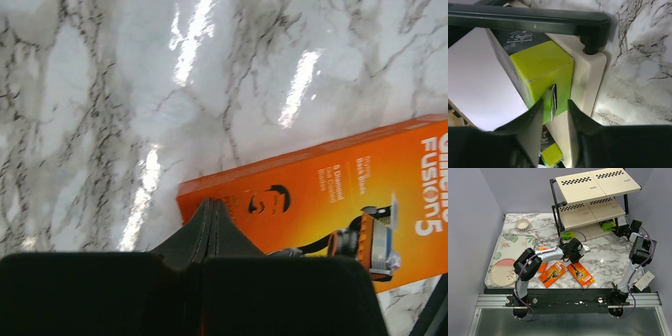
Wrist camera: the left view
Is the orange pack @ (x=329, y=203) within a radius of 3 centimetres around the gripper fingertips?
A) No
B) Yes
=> A)
